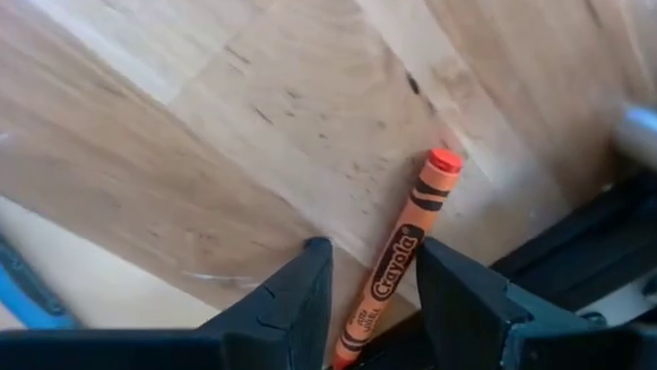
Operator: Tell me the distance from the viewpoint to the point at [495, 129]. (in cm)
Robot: 8.7 cm from the camera.
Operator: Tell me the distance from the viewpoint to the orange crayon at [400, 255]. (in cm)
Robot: 10.0 cm from the camera.
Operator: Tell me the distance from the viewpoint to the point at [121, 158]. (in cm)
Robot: 8.3 cm from the camera.
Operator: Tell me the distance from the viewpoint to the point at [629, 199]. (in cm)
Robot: 9.6 cm from the camera.
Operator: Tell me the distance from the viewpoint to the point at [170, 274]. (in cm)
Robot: 10.3 cm from the camera.
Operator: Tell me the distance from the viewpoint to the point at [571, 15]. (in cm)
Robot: 7.4 cm from the camera.
